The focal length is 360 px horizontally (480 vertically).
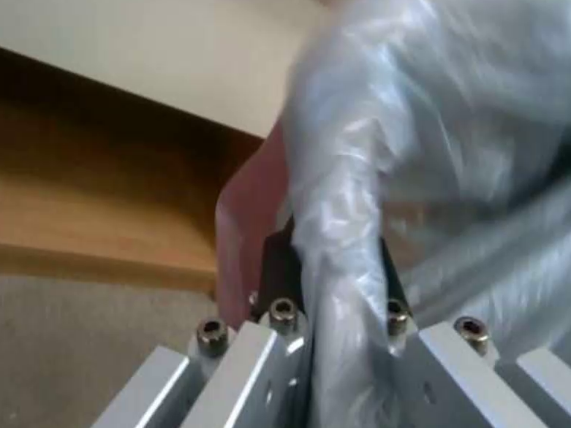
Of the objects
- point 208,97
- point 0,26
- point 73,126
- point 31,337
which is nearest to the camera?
point 0,26

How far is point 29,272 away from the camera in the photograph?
0.471m

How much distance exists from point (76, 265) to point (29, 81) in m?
0.257

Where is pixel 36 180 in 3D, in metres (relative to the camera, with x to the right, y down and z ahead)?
(-0.343, -0.035, 0.486)

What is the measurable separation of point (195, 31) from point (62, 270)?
1.088ft

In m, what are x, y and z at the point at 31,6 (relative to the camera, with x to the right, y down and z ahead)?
(-0.199, -0.122, 0.277)

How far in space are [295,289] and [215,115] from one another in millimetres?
303

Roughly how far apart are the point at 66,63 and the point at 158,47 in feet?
0.264

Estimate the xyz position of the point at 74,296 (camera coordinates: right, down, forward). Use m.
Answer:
(-0.295, 0.087, 0.495)

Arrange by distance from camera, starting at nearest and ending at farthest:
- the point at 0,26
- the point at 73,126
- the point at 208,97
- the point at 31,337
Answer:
the point at 0,26 → the point at 208,97 → the point at 31,337 → the point at 73,126

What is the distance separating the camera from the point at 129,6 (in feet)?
0.969

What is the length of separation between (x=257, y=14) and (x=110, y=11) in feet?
0.406

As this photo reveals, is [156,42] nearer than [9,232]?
Yes

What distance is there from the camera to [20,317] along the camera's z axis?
1.473 ft

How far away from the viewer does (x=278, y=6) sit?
1.066 feet

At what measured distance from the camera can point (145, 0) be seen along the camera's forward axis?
0.295 metres

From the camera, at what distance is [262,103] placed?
0.390 meters

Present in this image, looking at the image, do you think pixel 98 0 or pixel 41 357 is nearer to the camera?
pixel 98 0

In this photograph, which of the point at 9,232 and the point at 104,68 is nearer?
the point at 104,68

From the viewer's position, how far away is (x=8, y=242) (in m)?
0.427

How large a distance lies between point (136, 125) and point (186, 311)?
0.266m

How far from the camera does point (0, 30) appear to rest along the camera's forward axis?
0.283 meters

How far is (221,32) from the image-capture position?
1.076 feet
